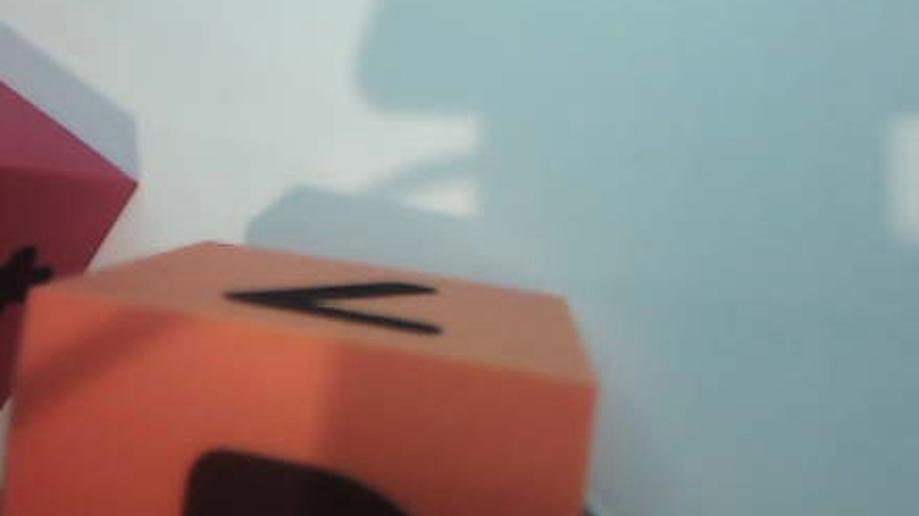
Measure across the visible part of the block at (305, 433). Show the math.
Actual span ≈ 5.0 cm
Edges: (11, 433), (590, 433)
Apparent span = 590 − 11 = 579 px
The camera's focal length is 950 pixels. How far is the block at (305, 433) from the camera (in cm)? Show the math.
Depth = focal length × actual span ÷ apparent span = 950 × 5.0 ÷ 579 = 8.2 cm
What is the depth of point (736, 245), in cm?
12.8
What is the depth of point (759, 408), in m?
0.12
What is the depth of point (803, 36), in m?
0.13
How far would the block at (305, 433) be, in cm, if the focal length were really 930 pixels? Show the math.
Depth = focal length × actual span ÷ apparent span = 930 × 5.0 ÷ 579 = 8.0 cm
